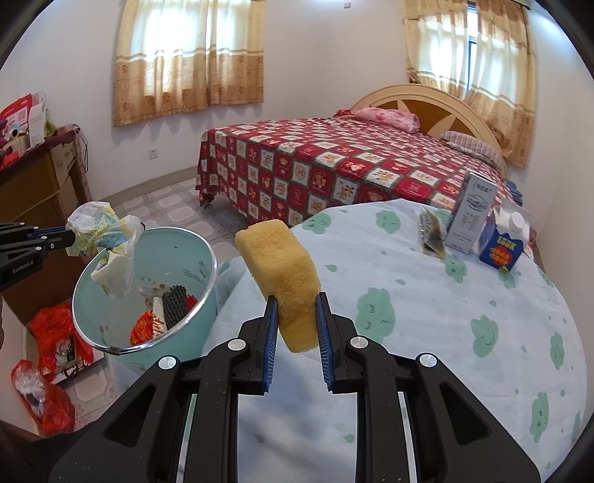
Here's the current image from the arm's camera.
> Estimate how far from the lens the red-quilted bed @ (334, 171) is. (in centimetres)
67.2
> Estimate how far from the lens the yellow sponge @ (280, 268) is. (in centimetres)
11.9
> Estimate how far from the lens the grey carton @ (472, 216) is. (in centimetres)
27.7
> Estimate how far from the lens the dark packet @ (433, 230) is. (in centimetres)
31.8
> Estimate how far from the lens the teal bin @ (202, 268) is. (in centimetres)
33.6
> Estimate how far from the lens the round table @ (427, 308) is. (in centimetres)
22.0
